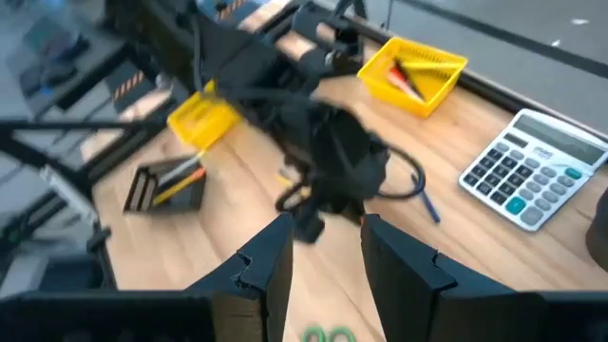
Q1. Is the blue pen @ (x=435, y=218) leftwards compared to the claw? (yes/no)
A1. No

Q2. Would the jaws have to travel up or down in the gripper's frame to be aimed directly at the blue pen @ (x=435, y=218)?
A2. Down

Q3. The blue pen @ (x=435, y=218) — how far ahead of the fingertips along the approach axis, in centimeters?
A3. 30.5 cm

